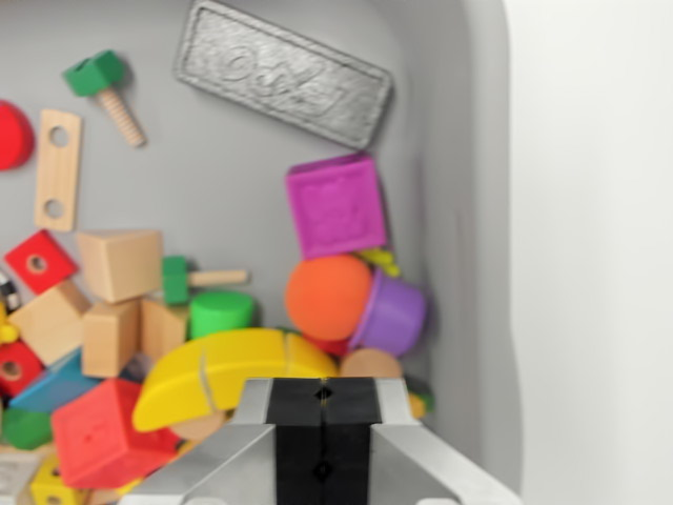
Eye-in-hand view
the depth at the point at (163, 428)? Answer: 39.4 centimeters
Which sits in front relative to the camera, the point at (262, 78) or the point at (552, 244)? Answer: The point at (262, 78)
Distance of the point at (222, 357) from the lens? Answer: 33.9 centimeters
